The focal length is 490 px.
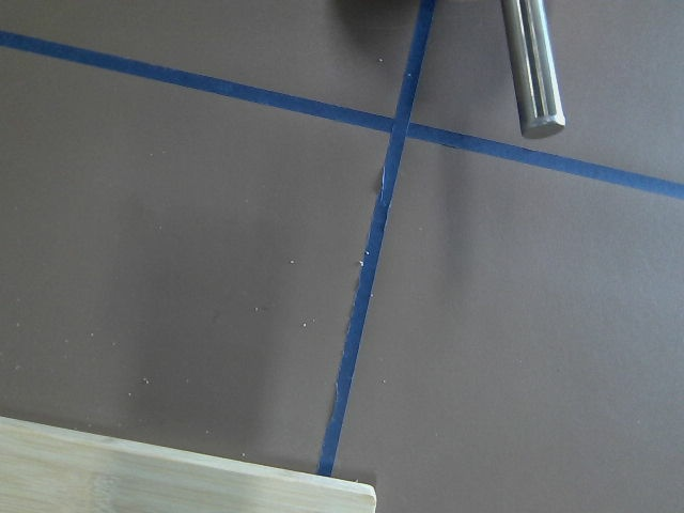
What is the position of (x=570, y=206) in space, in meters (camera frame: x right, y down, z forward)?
(0.155, -0.033, 0.339)

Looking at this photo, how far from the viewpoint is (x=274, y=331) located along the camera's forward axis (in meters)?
0.333

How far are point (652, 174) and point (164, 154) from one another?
1.096 feet

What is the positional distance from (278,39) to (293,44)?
0.035 feet

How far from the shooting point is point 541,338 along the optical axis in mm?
338

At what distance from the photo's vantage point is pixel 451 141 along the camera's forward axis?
0.336m

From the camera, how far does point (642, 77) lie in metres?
0.341

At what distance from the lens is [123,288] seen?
330 millimetres

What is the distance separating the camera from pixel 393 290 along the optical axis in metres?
0.335

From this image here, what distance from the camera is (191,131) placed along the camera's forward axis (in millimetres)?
332

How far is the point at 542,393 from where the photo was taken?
33.8 centimetres

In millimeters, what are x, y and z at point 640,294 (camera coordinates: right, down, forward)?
(205, 27, 340)

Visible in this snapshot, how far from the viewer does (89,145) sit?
33.0 centimetres

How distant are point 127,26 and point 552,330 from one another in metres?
0.354

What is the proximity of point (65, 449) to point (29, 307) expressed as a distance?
9.6cm

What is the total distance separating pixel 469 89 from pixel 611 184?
11.8 cm

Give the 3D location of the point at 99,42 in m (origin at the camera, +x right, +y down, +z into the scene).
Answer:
(-0.163, -0.143, 0.331)

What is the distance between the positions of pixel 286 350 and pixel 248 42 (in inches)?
8.24
